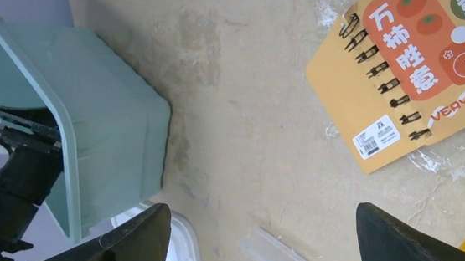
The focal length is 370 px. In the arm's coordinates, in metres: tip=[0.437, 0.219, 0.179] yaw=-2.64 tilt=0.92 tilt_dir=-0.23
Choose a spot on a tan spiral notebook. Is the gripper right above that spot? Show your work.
Tan spiral notebook: pixel (433, 53)
Where the gripper would land: (409, 145)
Error right in the picture ~ 0.008 m
Error up in the picture ~ 0.058 m
Picture right, in the arm's axes = (cos(yaw), sin(yaw)) = (cos(-2.64), sin(-2.64)) = (-0.877, -0.481)
Picture up, in the arm's axes = (-sin(yaw), cos(yaw)) = (0.481, -0.877)
Move = error right * picture right + error up * picture up = 0.008 * (-0.877, -0.481) + 0.058 * (0.481, -0.877) = (0.021, -0.055) m
Goal = tip + move = (0.437, 0.219) + (0.021, -0.055) = (0.458, 0.164) m
Length of the move = sqrt(0.021**2 + (-0.055)**2) = 0.059 m
Lined up (within 0.02 m)? 0.059 >= 0.02, so no
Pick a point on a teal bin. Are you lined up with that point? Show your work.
Teal bin: pixel (56, 69)
Where the gripper would land: (409, 145)
Error right in the picture ~ -0.394 m
Error up in the picture ~ 0.038 m
Picture right, in the arm's axes = (cos(yaw), sin(yaw)) = (cos(-2.64), sin(-2.64)) = (-0.877, -0.481)
Picture up, in the arm's axes = (-sin(yaw), cos(yaw)) = (0.481, -0.877)
Move = error right * picture right + error up * picture up = -0.394 * (-0.877, -0.481) + 0.038 * (0.481, -0.877) = (0.364, 0.156) m
Goal = tip + move = (0.437, 0.219) + (0.364, 0.156) = (0.801, 0.375) m
Length of the move = sqrt(0.364**2 + 0.156**2) = 0.396 m
Lined up (within 0.02 m)? 0.396 >= 0.02, so no
